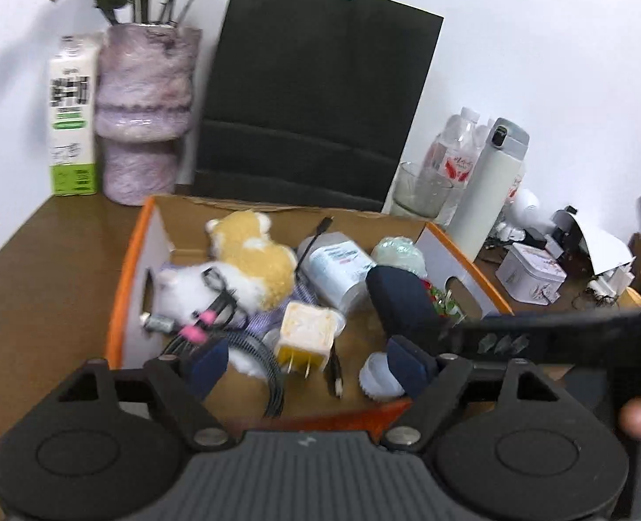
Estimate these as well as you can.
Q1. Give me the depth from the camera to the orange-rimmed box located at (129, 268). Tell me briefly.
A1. Depth: 19.4 cm.

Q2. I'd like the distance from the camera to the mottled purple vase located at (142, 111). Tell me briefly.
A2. That's 30.8 cm.

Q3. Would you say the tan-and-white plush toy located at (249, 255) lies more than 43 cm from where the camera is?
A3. no

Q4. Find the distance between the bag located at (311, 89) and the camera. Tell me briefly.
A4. Roughly 34.2 cm.

